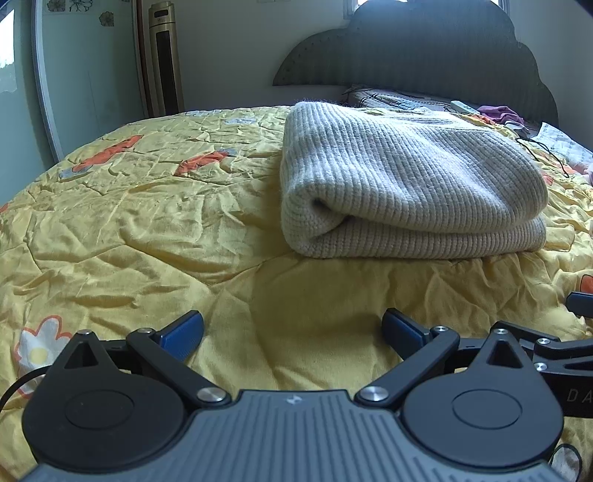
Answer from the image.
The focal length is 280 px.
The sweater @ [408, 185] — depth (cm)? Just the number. 16.4
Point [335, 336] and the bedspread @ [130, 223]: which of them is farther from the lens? bedspread @ [130, 223]
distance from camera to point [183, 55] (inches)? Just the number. 44.2
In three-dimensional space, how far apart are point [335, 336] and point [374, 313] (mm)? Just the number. 29
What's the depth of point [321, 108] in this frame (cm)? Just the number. 24.3
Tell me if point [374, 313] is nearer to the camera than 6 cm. no
